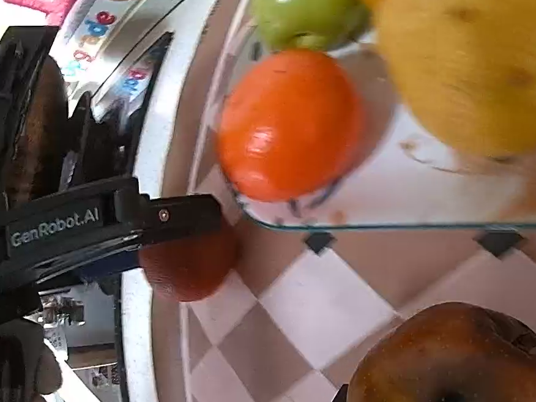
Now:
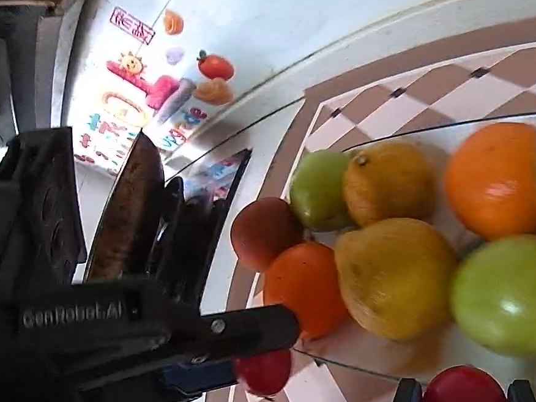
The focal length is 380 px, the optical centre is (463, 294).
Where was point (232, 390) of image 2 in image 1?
[184, 331]
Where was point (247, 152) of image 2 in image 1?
[167, 36]
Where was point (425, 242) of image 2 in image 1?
out of view
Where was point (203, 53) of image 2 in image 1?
out of view
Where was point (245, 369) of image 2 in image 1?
moved
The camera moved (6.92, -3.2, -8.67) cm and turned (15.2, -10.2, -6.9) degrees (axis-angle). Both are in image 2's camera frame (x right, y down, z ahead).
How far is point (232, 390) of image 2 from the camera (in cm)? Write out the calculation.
Same point in image 1: (184, 331)
Lens distortion: too large to triangulate
Estimated depth ≈ 30.7 cm
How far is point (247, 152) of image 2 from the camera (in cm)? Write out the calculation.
Same point in image 1: (167, 36)
Lens distortion: too large to triangulate
Estimated depth ≈ 42.9 cm
